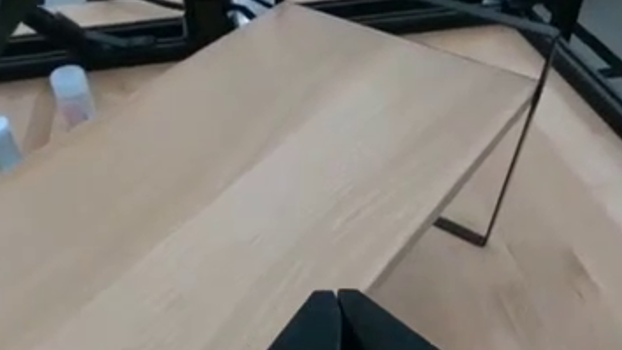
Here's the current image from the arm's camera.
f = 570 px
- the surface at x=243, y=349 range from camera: 21 cm
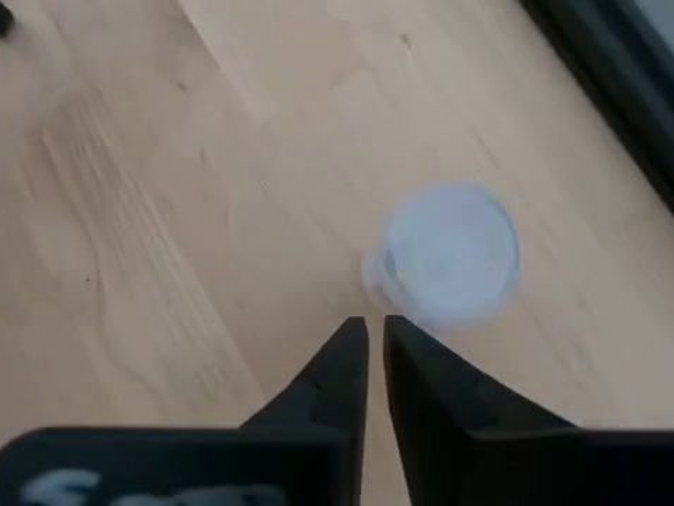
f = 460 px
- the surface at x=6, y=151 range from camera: 17 cm
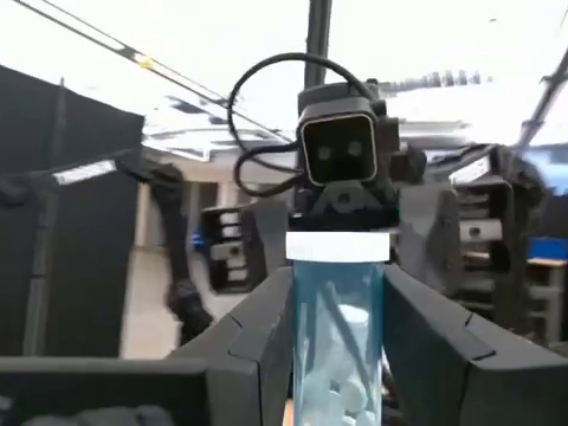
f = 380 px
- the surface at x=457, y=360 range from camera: 6 cm
